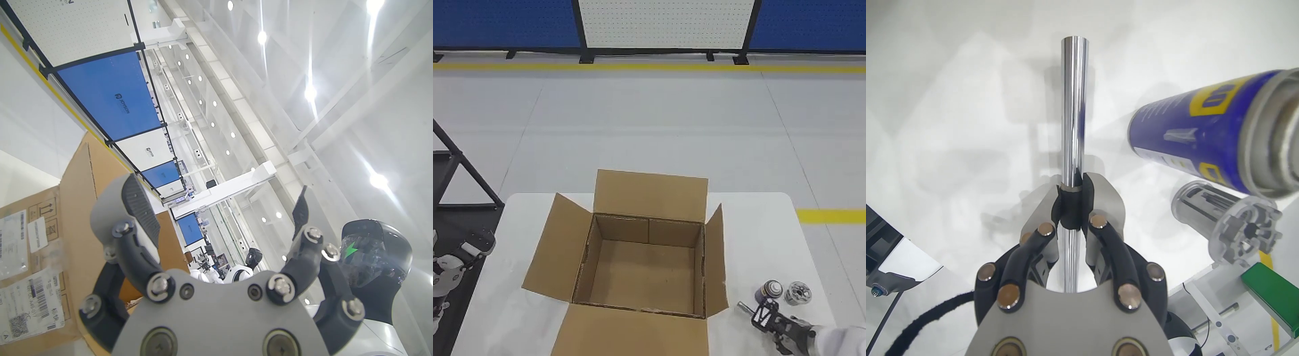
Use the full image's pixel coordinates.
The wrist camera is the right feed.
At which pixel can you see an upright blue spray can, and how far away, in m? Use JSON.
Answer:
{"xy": [1204, 134], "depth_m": 0.064}

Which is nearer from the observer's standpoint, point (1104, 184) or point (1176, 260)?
point (1104, 184)

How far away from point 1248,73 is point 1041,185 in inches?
8.05

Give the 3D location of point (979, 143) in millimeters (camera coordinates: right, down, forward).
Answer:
(-79, -26, 129)

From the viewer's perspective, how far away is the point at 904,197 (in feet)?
0.446

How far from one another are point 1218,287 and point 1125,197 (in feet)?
5.292

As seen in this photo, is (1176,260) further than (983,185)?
Yes

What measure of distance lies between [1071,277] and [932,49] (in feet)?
0.701

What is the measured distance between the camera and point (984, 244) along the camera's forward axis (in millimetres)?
155

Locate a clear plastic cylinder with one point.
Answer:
(1224, 226)

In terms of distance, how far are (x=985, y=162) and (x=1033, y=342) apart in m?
0.125

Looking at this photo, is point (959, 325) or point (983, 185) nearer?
point (983, 185)

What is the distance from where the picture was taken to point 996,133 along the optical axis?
0.420 feet

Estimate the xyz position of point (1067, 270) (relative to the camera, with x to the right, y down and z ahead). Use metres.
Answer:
(-0.010, 0.085, 0.145)

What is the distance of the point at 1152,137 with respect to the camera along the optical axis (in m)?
0.104

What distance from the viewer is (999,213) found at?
0.485 ft

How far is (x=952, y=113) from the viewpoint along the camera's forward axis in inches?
4.77

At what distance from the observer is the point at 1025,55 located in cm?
11.3

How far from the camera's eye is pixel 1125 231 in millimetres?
164

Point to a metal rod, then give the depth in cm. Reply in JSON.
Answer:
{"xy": [1073, 111], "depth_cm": 10.2}
